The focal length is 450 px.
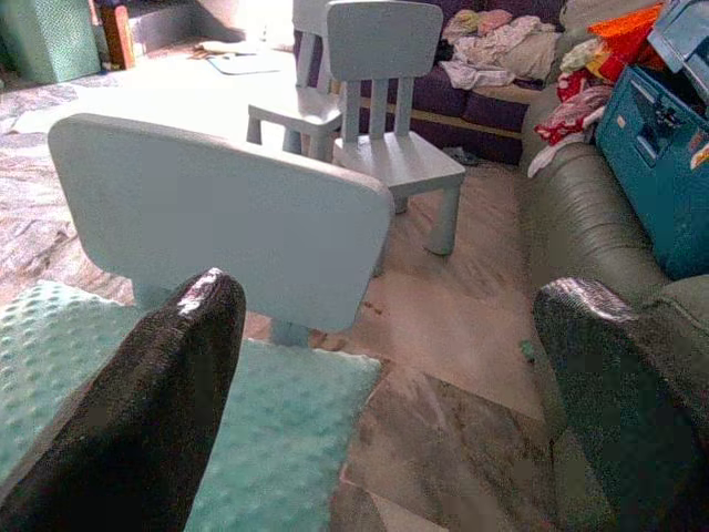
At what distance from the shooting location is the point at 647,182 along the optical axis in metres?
0.81

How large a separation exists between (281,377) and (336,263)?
130mm

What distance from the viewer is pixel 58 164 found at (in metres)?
0.50

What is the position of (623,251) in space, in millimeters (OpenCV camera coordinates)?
(465, -19, 770)

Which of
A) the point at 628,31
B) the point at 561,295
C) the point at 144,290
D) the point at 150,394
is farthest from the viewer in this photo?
the point at 628,31

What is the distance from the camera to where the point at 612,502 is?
0.08m

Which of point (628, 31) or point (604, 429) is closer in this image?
point (604, 429)

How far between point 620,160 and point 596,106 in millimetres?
283

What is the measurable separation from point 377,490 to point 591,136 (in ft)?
3.17

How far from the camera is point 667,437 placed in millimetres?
65

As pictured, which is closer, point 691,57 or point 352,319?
point 352,319

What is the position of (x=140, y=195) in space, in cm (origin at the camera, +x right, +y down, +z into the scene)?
(-22.7, -7.2, 49.1)

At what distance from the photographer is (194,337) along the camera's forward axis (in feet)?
0.24

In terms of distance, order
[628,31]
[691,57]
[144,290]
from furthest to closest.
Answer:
[628,31], [691,57], [144,290]

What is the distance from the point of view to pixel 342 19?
1132 mm

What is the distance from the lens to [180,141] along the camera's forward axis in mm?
451

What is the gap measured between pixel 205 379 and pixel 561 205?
1.07m

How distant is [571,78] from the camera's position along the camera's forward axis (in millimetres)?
1243

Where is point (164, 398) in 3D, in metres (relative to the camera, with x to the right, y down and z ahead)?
(-0.026, 0.019, 0.065)

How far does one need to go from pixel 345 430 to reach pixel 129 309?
292 millimetres

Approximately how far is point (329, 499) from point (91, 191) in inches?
16.09

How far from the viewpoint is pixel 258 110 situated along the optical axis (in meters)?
1.48
